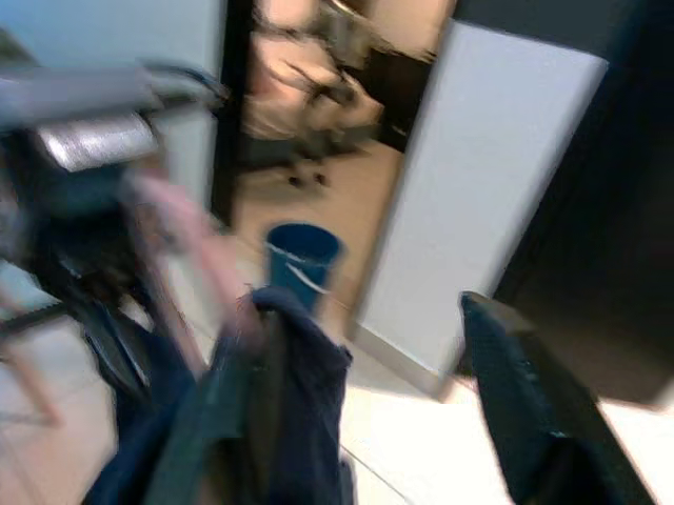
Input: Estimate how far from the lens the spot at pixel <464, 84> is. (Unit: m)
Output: It's roughly 0.950 m from the lens.
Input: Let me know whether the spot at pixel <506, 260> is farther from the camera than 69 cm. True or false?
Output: True
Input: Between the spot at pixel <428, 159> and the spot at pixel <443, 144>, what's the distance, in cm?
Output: That's roughly 5.2 cm.
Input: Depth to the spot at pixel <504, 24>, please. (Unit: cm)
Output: Depth: 88.3 cm.
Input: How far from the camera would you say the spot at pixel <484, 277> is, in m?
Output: About 1.016 m.
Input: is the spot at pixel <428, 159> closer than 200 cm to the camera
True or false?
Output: True
